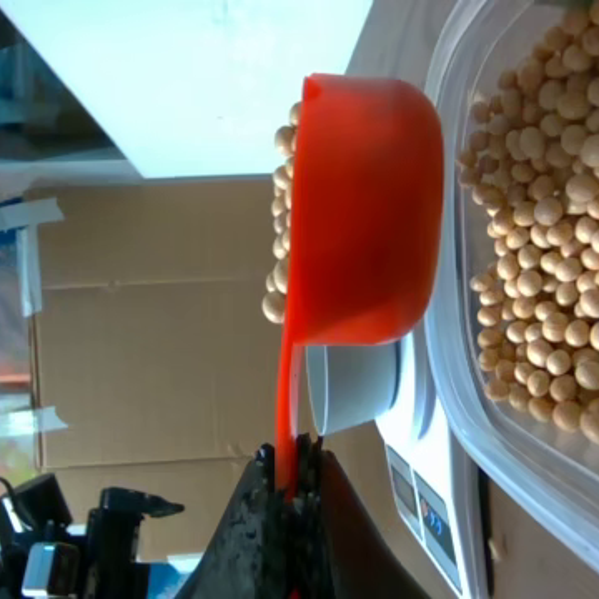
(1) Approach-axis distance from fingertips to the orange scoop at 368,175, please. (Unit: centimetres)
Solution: 2.9 centimetres
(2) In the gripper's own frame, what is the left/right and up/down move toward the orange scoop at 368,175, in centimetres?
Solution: 1.7 centimetres to the right / 5.0 centimetres up
